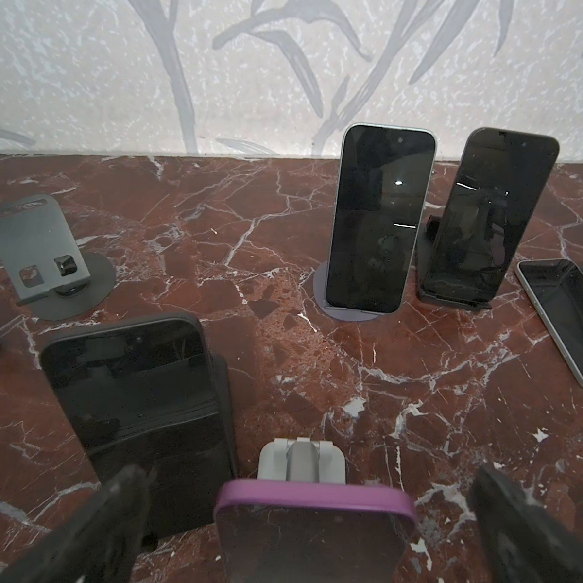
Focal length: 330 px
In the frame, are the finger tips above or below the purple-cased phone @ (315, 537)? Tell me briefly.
The finger tips appear above the purple-cased phone @ (315, 537) in the frame.
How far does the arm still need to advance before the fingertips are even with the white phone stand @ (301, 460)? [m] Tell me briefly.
0.090 m.
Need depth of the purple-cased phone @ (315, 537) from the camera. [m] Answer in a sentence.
It's roughly 0.119 m from the lens.
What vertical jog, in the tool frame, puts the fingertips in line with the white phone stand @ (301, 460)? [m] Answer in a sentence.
It's 0.107 m down.
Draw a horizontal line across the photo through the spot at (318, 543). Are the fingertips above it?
Yes.
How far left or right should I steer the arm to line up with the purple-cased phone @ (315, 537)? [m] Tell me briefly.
0.005 m to the right, more or less.
